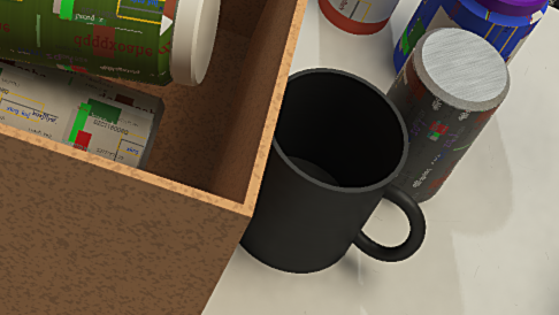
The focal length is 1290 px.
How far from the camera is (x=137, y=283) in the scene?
25.72 inches

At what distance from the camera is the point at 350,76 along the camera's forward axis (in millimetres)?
810

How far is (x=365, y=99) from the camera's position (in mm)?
820

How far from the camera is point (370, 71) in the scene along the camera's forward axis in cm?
95.5

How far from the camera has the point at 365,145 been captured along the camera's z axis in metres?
0.84

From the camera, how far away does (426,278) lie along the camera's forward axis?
866 millimetres

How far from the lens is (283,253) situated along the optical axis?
82.1 cm

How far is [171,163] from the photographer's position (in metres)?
0.85

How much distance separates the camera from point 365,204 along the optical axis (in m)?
0.78
